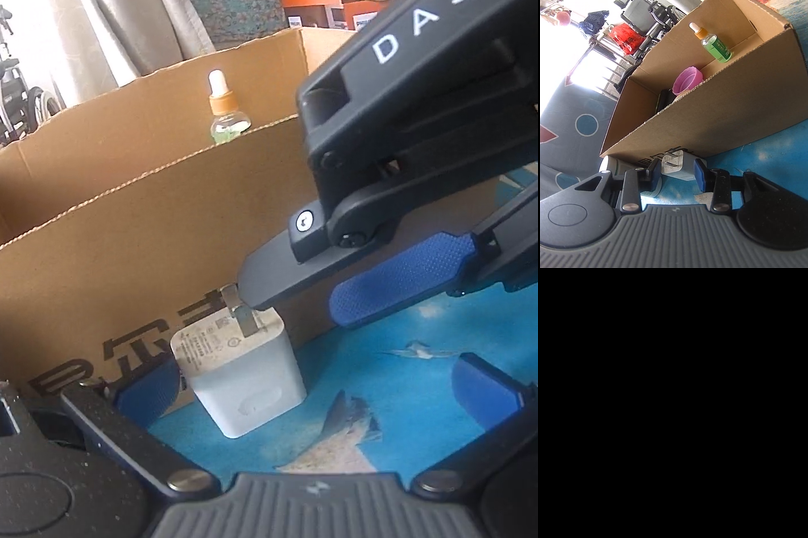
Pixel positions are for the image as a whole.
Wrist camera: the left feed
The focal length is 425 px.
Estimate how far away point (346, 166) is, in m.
0.102
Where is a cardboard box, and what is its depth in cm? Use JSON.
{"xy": [85, 262], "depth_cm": 15.1}
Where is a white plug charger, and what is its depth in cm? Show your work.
Pixel: (250, 379)
Edges: (188, 386), (287, 332)
Size in the image = sqrt((287 - 188)**2 + (386 - 332)**2) = 113 px
True size ~ 4.4 cm
Distance = focal length * true size / size in the image = 425 * 4.4 / 113 = 16.5 cm
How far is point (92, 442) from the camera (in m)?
0.076
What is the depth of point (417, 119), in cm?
9.3
